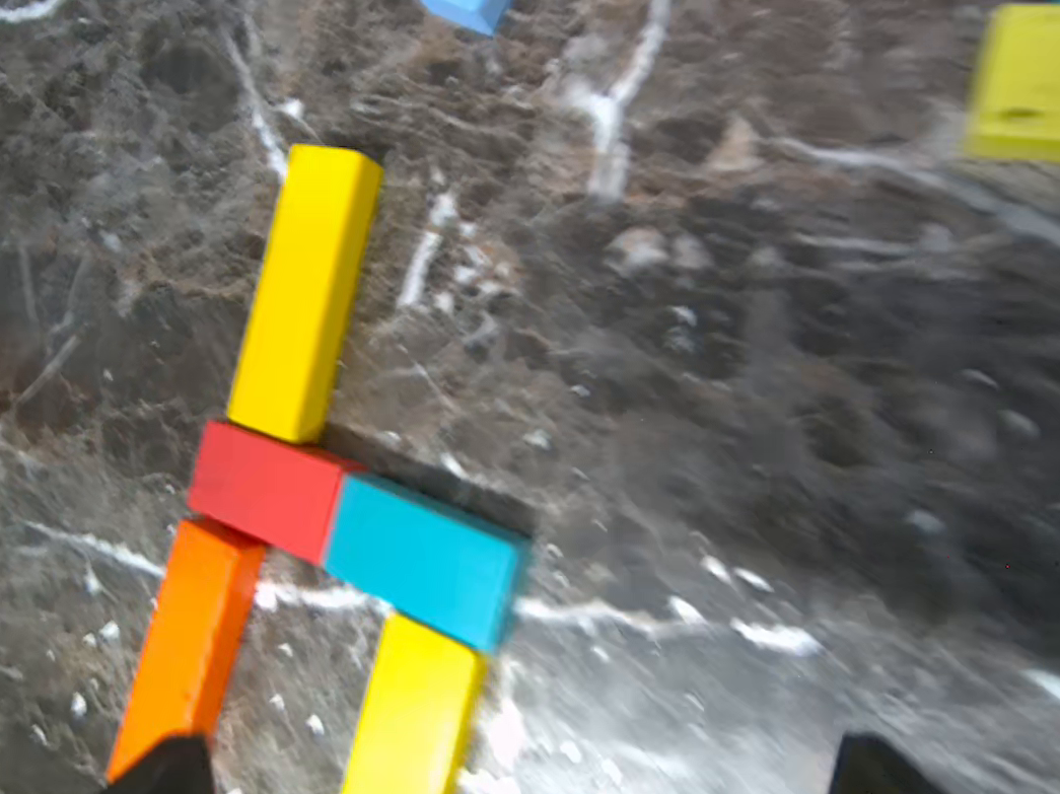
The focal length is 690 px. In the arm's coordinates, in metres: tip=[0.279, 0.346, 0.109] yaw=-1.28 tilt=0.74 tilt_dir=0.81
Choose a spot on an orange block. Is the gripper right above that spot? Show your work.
Orange block: at (191, 646)
Going straight down, the gripper lands at: (667, 635)
Offset right in the picture ≈ -0.154 m
Offset up in the picture ≈ -0.013 m
Picture right, in the arm's axes = (cos(yaw), sin(yaw)) = (cos(-1.28), sin(-1.28)) = (0.287, -0.958)
Picture up, in the arm's axes = (-sin(yaw), cos(yaw)) = (0.958, 0.287)
Move = offset right × picture right + offset up × picture up = -0.154 × (0.287, -0.958) + (-0.013) × (0.958, 0.287) = (-0.057, 0.144) m
New position = tip + move = (0.279, 0.346) + (-0.057, 0.144) = (0.222, 0.490) m
Distance to move = √((-0.057)² + 0.144²) = 0.155 m
Lined up (within 0.02 m)? 0.155 ≥ 0.02, so no
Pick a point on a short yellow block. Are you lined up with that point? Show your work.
Short yellow block: at (305, 295)
Going straight down, the gripper lands at: (667, 635)
Offset right in the picture ≈ -0.111 m
Offset up in the picture ≈ 0.093 m
Picture right, in the arm's axes = (cos(yaw), sin(yaw)) = (cos(-1.28), sin(-1.28)) = (0.287, -0.958)
Picture up, in the arm's axes = (-sin(yaw), cos(yaw)) = (0.958, 0.287)
Move = offset right × picture right + offset up × picture up = -0.111 × (0.287, -0.958) + 0.093 × (0.958, 0.287) = (0.057, 0.133) m
New position = tip + move = (0.279, 0.346) + (0.057, 0.133) = (0.336, 0.479) m
Distance to move = √(0.057² + 0.133²) = 0.145 m
Lined up (within 0.02 m)? 0.145 ≥ 0.02, so no
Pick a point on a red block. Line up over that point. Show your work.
Red block: at (265, 486)
Going straight down, the gripper lands at: (667, 635)
Offset right in the picture ≈ -0.125 m
Offset up in the picture ≈ 0.035 m
Picture right, in the arm's axes = (cos(yaw), sin(yaw)) = (cos(-1.28), sin(-1.28)) = (0.287, -0.958)
Picture up, in the arm's axes = (-sin(yaw), cos(yaw)) = (0.958, 0.287)
Move = offset right × picture right + offset up × picture up = -0.125 × (0.287, -0.958) + 0.035 × (0.958, 0.287) = (-0.002, 0.130) m
New position = tip + move = (0.279, 0.346) + (-0.002, 0.130) = (0.277, 0.476) m
Distance to move = √((-0.002)² + 0.130²) = 0.130 m
Already lined up (within 0.02 m)? 0.130 ≥ 0.02, so no
